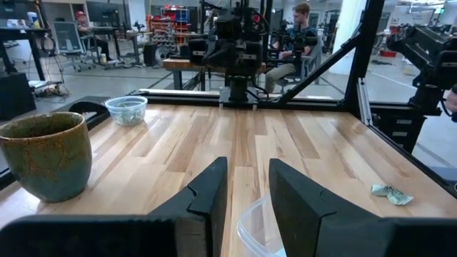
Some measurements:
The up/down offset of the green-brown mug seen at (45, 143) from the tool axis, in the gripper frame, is 5.6 centimeters down.
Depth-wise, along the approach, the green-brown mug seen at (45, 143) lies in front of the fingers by 16.3 centimeters.
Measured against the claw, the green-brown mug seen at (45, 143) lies left.
